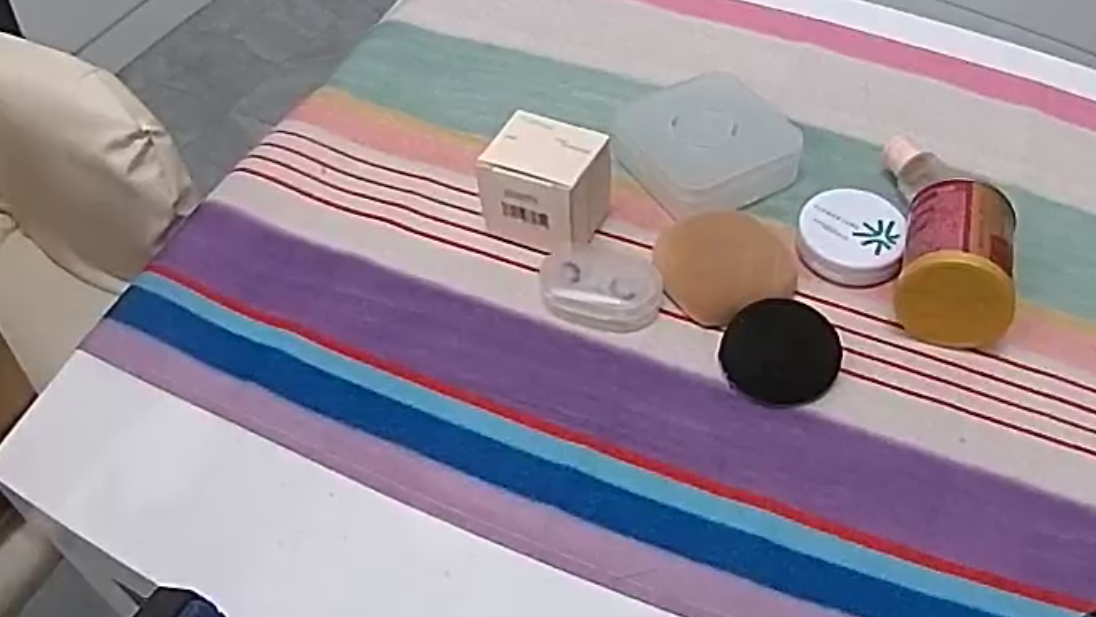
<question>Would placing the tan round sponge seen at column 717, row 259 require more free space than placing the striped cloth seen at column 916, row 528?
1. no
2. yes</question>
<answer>1. no</answer>
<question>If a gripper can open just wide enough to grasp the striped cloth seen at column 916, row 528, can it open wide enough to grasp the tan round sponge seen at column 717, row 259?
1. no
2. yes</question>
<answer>2. yes</answer>
